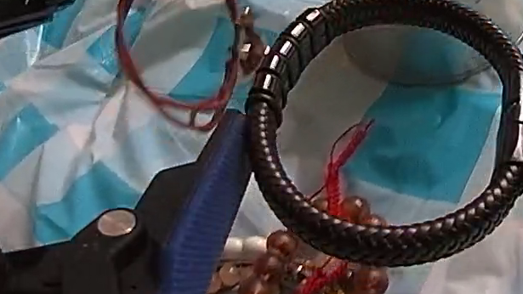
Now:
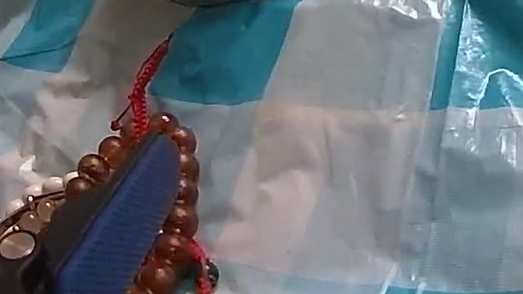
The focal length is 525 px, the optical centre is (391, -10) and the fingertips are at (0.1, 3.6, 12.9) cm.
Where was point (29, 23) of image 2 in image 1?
[201, 61]
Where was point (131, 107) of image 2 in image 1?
[326, 188]
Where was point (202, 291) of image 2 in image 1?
out of view
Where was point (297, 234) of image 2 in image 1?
out of view
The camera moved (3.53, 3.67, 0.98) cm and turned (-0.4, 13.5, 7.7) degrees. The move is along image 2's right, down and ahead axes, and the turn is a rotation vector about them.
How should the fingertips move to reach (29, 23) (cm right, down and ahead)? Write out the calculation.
In image 1: (201, 61)
Lens distortion: large, but it mostly cancels out here
With the camera's turn undone = (201, 61) rotated by (0.4, -13.5, -7.7) degrees = (59, 103)
Disparity in y = 103 - 23 = 80 px
Pixels from centre = 103 - (-10) = 113 px
Depth = (focal length * move down - pixels from centre * move ahead) / disparity = (525 * 3.67 - 113 * 0.98) / 80 = (1926.75 - 110.74) / 80 = 1816.01 / 80 = 22.7 cm
Right of the camera ≈ -19.0 cm
Down from the camera ≈ 1.7 cm
From the fingertips = (right, down, depth) - fingertips = (-19.0, 1.7, 22.7) - (0.1, 3.6, 12.9) = (-19.1, -1.9, 9.8) cm
Between the fingers? no
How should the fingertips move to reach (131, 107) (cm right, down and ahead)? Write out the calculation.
In image 1: (326, 188)
Lens distortion: large, but it mostly cancels out here
With the camera's turn undone = (326, 188) rotated by (0.4, -13.5, -7.7) degrees = (224, 210)
Disparity in y = 210 - 107 = 103 px
Pixels from centre = 210 - (-10) = 220 px
Depth = (focal length * move down - pixels from centre * move ahead) / disparity = (525 * 3.67 - 220 * 0.98) / 103 = (1926.75 - 215.6) / 103 = 1711.15 / 103 = 16.6 cm
Right of the camera ≈ -9.2 cm
Down from the camera ≈ 4.2 cm
From the fingertips = (right, down, depth) - fingertips = (-9.2, 4.2, 16.6) - (0.1, 3.6, 12.9) = (-9.3, 0.6, 3.7) cm
Between the fingers? no
